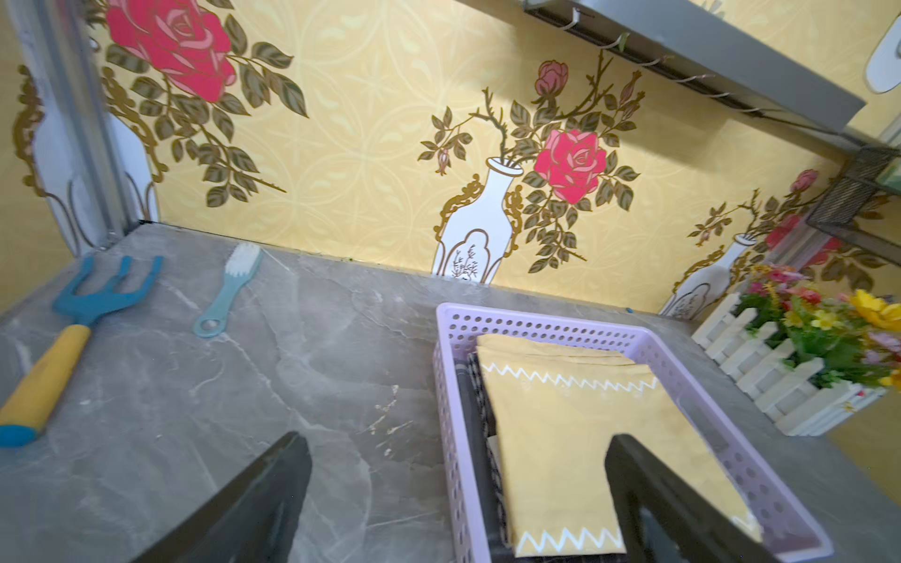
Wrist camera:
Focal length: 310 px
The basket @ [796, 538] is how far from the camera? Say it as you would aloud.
Thirty centimetres.

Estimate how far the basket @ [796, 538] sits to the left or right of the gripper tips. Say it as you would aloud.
Thirty-two centimetres to the right.

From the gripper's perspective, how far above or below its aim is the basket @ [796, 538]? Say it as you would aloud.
Twenty-six centimetres down.

